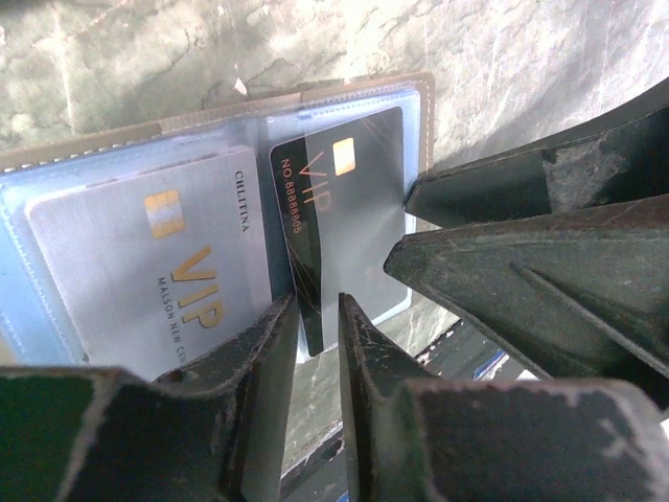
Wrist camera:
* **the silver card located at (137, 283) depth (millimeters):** 107
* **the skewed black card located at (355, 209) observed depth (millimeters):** 146
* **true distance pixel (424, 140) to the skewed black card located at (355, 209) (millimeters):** 44
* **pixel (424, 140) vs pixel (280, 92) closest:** pixel (280, 92)
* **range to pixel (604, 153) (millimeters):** 131
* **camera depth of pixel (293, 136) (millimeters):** 123
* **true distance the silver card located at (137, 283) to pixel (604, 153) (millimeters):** 147
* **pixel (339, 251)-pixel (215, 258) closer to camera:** pixel (215, 258)
